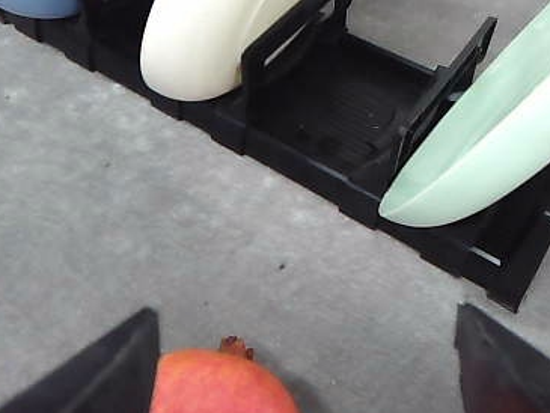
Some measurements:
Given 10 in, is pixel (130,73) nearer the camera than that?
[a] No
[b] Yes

[a]

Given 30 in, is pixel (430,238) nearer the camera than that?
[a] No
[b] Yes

[b]

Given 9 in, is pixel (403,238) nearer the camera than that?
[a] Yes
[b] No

[b]

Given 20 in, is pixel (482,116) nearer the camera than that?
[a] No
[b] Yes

[b]

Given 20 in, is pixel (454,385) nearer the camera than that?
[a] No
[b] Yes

[b]

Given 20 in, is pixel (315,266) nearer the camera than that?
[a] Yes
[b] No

[a]

